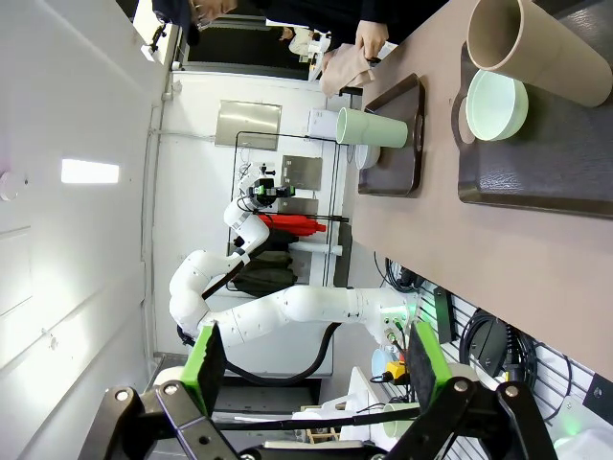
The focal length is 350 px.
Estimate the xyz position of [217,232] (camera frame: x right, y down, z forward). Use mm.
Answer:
(-1173, -79, 4297)

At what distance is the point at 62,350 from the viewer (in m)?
2.033

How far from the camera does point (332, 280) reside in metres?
4.584

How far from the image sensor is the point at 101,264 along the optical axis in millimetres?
2772

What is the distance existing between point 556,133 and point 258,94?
421.8 centimetres

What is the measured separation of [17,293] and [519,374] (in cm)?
237.5

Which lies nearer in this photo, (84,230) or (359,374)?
(359,374)

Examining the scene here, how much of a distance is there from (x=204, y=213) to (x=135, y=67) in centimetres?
197.3

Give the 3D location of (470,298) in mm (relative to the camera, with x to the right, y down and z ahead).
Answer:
(261, 97, 520)

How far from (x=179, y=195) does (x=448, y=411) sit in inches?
174.08

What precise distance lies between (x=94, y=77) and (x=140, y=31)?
177.8cm

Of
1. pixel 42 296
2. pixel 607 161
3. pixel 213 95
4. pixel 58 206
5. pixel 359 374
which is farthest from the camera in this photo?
pixel 213 95

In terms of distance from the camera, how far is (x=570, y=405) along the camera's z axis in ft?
1.301

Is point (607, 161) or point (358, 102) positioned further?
point (358, 102)

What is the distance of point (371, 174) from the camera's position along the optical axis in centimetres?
103.6

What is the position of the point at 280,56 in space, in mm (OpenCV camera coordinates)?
(-392, -2349, 4050)

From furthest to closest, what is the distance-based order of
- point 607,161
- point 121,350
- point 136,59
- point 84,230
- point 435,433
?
point 121,350 > point 136,59 > point 84,230 > point 607,161 > point 435,433

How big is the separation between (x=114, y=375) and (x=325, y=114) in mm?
3857

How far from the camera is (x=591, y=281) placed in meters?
0.288

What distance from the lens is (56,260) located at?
2.004m

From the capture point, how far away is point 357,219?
3.786 ft

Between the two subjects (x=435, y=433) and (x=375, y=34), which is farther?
(x=375, y=34)

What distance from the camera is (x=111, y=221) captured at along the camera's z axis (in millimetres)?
2944
